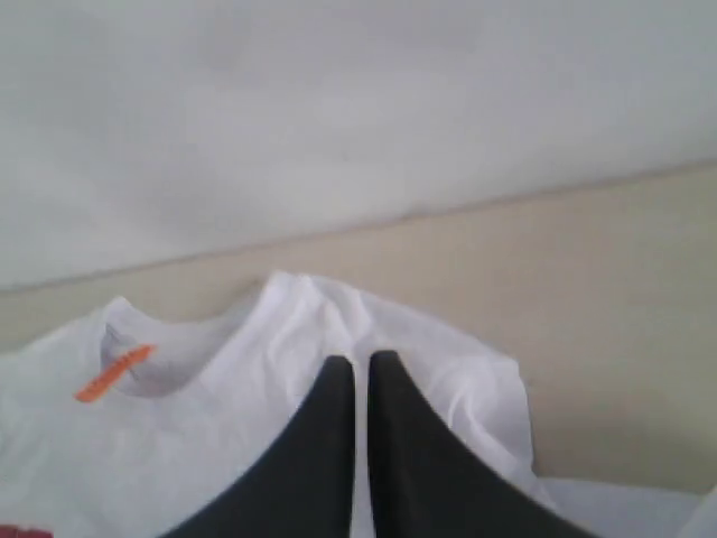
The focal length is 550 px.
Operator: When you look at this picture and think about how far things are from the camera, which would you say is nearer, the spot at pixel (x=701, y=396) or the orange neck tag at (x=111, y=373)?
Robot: the spot at pixel (x=701, y=396)
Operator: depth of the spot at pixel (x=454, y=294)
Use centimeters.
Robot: about 28.3 cm
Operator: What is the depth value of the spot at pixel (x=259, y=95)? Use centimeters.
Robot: about 27.7 cm
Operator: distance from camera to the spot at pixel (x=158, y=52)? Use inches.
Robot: about 10.4 in
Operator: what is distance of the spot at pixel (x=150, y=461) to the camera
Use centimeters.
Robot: about 31.5 cm
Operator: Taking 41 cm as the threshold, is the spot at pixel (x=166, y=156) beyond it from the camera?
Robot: no
